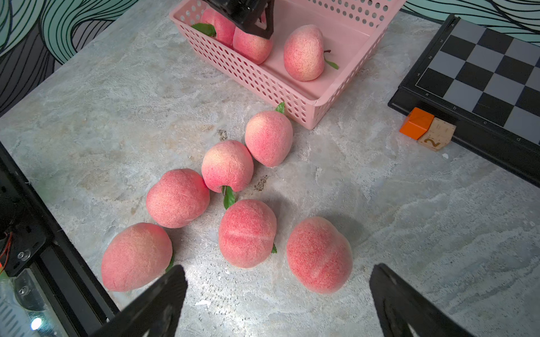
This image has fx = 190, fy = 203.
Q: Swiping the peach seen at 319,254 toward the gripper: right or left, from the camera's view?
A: left
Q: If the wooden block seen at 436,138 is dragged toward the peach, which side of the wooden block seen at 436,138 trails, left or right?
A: right
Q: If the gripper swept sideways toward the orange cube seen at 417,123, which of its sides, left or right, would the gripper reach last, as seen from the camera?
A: right
